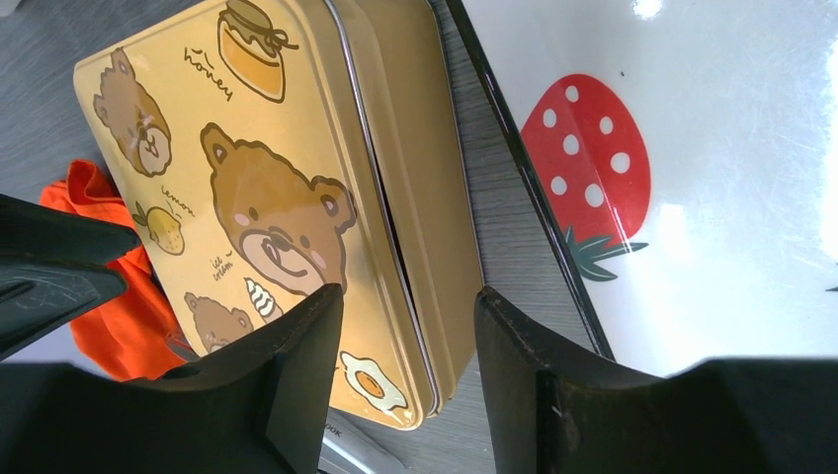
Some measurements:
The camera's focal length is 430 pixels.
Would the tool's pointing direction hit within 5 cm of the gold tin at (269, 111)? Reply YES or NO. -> NO.
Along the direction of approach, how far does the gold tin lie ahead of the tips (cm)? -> 4.3 cm.
